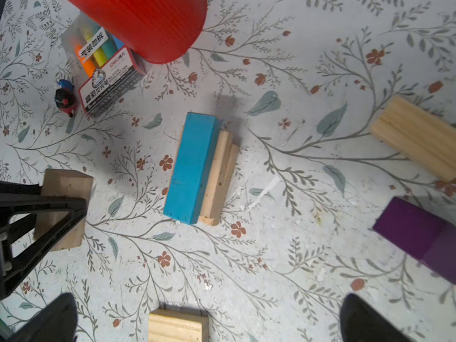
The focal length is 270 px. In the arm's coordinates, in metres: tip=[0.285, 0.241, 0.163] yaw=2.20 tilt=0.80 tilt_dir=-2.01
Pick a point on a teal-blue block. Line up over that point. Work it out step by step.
Teal-blue block: pixel (203, 125)
Spot straight below the gripper: (284, 254)
Error right in the image ≈ -0.055 m
Error up in the image ≈ 0.103 m
Image right, in the arm's axes = (cos(yaw), sin(yaw)) = (cos(2.20), sin(2.20)) = (-0.589, 0.808)
Image up, in the arm's axes = (-sin(yaw), cos(yaw)) = (-0.808, -0.589)
Move = error right × image right + error up × image up = -0.055 × (-0.589, 0.808) + 0.103 × (-0.808, -0.589) = (-0.051, -0.105) m
Target = tip + move = (0.285, 0.241) + (-0.051, -0.105) = (0.234, 0.136) m
Length of the move = √((-0.051)² + (-0.105)²) = 0.117 m
Lined up already (within 0.02 m)? 0.117 ≥ 0.02, so no
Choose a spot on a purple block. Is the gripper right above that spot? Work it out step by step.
Purple block: pixel (429, 238)
Spot straight below the gripper: (284, 254)
Error right in the image ≈ 0.096 m
Error up in the image ≈ 0.017 m
Image right, in the arm's axes = (cos(yaw), sin(yaw)) = (cos(2.20), sin(2.20)) = (-0.589, 0.808)
Image up, in the arm's axes = (-sin(yaw), cos(yaw)) = (-0.808, -0.589)
Move = error right × image right + error up × image up = 0.096 × (-0.589, 0.808) + 0.017 × (-0.808, -0.589) = (-0.070, 0.068) m
Target = tip + move = (0.285, 0.241) + (-0.070, 0.068) = (0.215, 0.309) m
Length of the move = √((-0.070)² + 0.068²) = 0.098 m
Lined up (within 0.02 m)? 0.098 ≥ 0.02, so no
